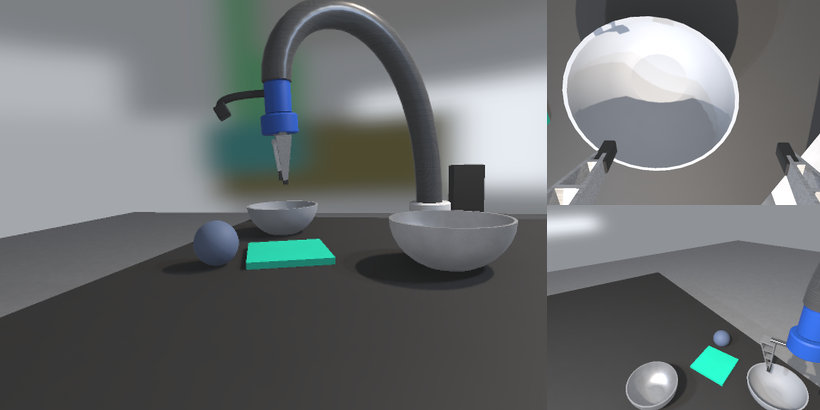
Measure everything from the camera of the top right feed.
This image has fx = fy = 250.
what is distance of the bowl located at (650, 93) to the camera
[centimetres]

about 23.3 centimetres

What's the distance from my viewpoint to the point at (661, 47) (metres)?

about 0.211 metres

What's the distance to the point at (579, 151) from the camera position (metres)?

about 0.275 metres

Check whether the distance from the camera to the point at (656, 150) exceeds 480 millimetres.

no

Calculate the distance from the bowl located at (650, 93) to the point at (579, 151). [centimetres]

about 11.2 centimetres

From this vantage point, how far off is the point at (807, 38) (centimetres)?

about 20.9 centimetres

